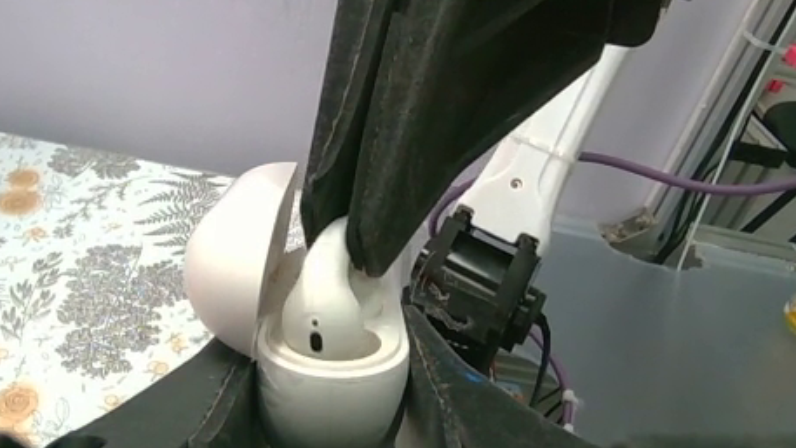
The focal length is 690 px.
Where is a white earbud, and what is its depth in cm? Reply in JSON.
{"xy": [324, 314], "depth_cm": 10.3}
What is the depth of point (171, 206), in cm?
67.1
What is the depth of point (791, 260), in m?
0.788
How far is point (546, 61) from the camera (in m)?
0.139
